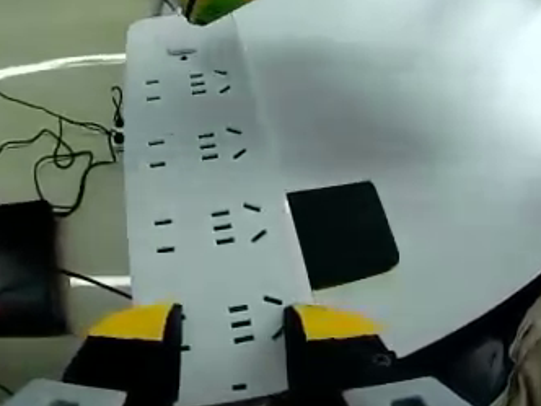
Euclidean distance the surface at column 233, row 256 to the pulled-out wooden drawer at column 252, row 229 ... can't see any pulled-out wooden drawer
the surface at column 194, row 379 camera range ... 12 cm
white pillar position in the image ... not visible
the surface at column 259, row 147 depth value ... 17 cm
